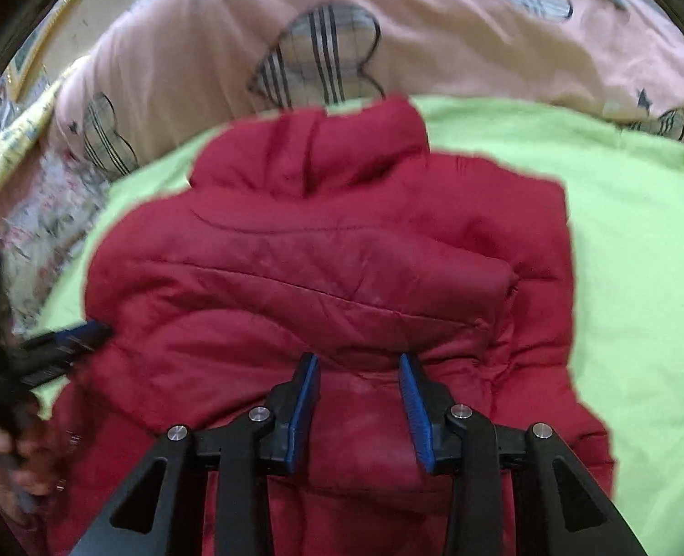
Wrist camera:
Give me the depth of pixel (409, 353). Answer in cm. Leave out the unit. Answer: 10.4
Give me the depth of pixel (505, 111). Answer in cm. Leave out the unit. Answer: 25.6
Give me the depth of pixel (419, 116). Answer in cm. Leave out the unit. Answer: 23.8
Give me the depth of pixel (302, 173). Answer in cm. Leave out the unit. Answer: 23.4
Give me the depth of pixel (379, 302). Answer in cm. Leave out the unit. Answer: 10.5
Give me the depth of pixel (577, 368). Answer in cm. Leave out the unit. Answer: 11.5
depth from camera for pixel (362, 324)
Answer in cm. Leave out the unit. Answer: 10.5
